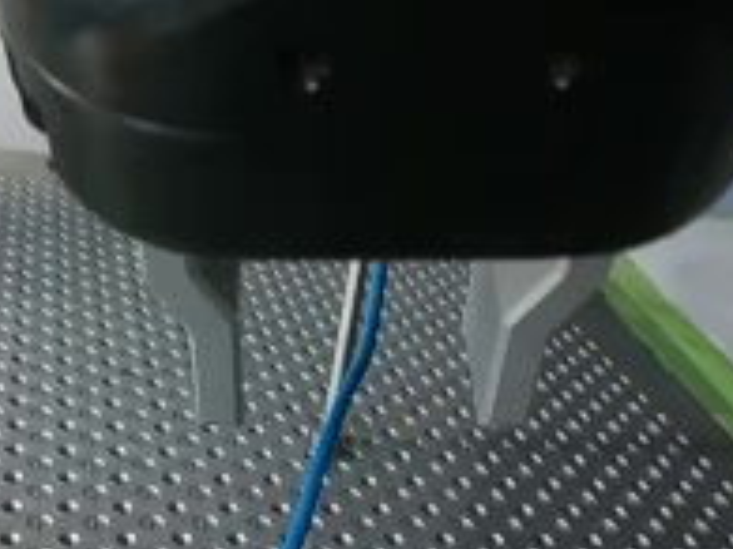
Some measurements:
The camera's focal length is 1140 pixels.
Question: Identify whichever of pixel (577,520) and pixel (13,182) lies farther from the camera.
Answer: Pixel (13,182).

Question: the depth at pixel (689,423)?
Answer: 0.557 m.

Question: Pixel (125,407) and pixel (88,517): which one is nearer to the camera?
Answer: Pixel (88,517).

